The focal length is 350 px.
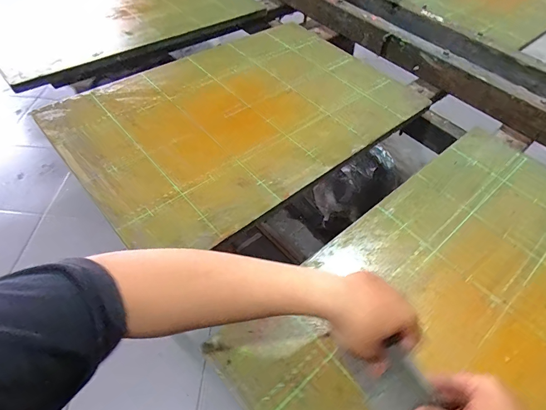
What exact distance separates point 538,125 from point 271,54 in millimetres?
519

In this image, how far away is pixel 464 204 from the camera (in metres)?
0.514

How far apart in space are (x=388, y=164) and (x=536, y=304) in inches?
27.03

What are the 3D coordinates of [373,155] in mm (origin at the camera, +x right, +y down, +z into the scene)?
(303, -149, 1064)

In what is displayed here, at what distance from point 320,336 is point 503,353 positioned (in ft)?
0.666

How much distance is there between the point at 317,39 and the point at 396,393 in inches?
27.59

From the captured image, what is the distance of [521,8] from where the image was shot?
0.976 m

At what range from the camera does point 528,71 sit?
69.9 cm

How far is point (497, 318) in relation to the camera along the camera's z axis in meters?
0.411

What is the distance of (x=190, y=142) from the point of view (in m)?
0.567

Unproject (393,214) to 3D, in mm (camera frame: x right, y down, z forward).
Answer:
(170, 13, 497)

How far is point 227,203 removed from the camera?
0.490 metres

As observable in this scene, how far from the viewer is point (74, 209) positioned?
5.100 ft

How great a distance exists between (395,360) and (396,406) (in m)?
0.039

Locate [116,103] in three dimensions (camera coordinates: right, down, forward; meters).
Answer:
(-0.267, -0.173, 0.599)

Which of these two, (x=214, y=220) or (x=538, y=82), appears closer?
(x=214, y=220)

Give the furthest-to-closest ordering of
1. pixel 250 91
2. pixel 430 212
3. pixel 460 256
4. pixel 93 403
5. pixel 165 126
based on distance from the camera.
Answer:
pixel 93 403, pixel 250 91, pixel 165 126, pixel 430 212, pixel 460 256

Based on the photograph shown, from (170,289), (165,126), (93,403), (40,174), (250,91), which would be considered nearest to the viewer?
(170,289)

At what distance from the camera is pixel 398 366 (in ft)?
1.094

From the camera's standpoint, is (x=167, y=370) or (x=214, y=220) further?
(x=167, y=370)

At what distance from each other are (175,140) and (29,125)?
5.152 feet

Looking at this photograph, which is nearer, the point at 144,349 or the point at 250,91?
the point at 250,91

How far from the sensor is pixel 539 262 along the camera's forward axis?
0.461m
